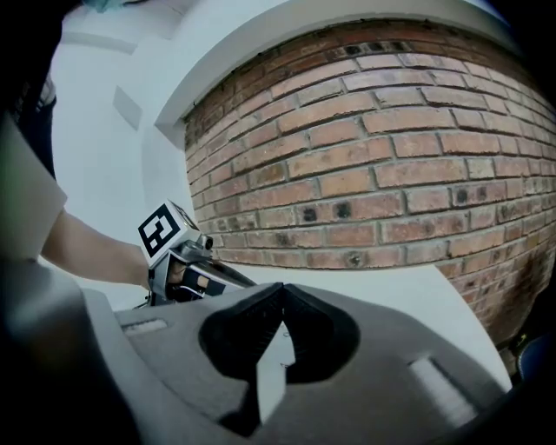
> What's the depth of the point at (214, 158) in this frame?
42.2 centimeters
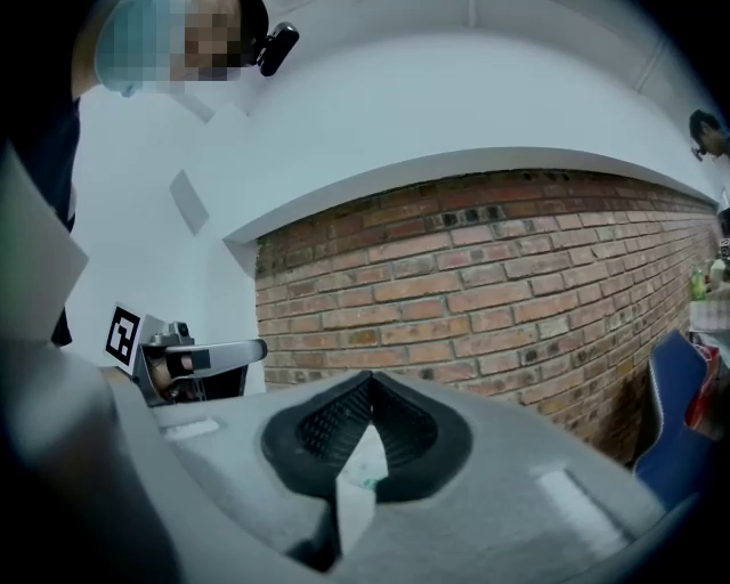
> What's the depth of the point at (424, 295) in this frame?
45.3 centimeters
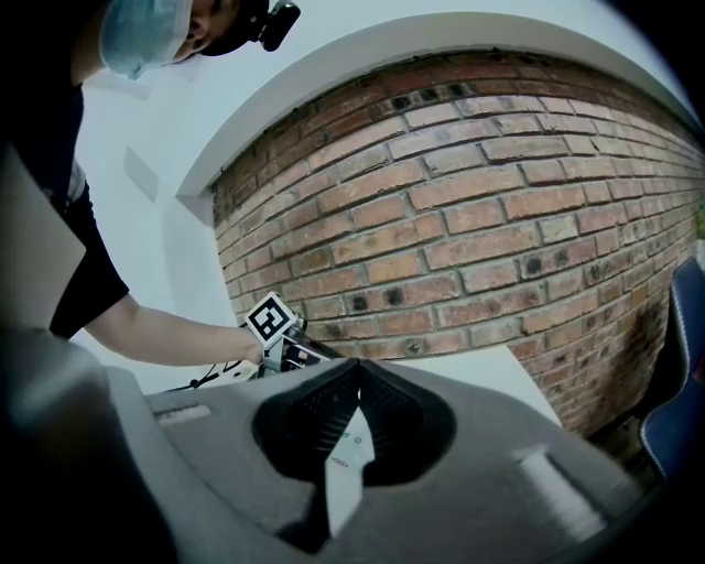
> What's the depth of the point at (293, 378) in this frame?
7.3 centimeters
